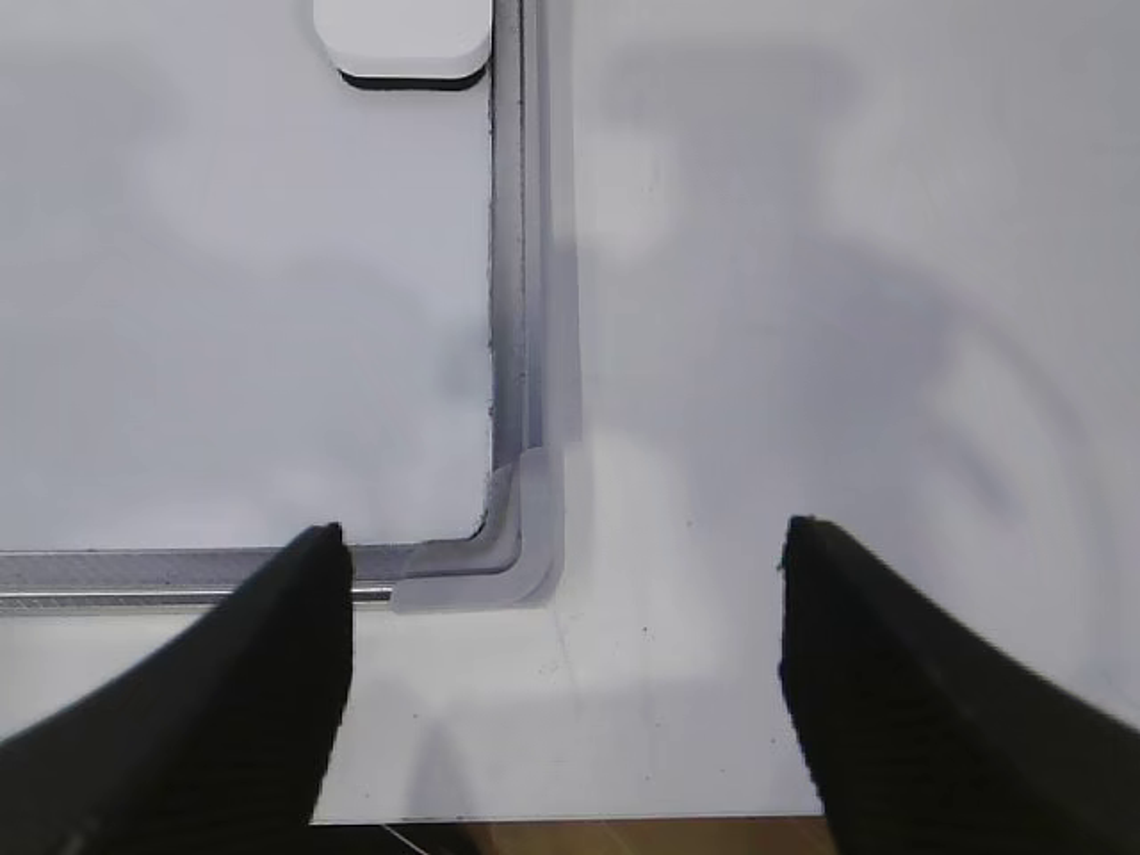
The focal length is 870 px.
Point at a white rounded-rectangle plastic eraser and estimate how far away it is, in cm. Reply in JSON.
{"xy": [378, 40], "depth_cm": 30.1}
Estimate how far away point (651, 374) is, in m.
0.293
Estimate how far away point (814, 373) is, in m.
0.296
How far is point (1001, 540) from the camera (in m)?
0.281
